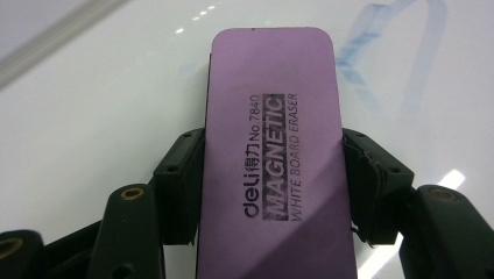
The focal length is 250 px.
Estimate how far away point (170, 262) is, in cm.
10.6
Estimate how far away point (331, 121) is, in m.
0.086
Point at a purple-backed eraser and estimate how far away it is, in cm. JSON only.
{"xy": [275, 234], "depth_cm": 7.6}
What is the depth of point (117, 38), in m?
0.146
